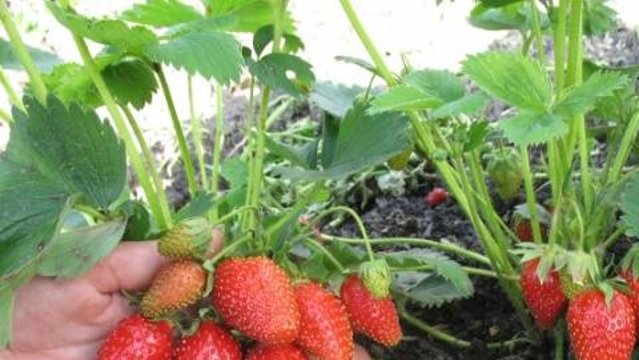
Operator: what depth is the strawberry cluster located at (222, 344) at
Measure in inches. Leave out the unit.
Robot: 21.6
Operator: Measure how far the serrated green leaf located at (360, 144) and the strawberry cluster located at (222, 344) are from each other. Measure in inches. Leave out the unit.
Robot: 3.8
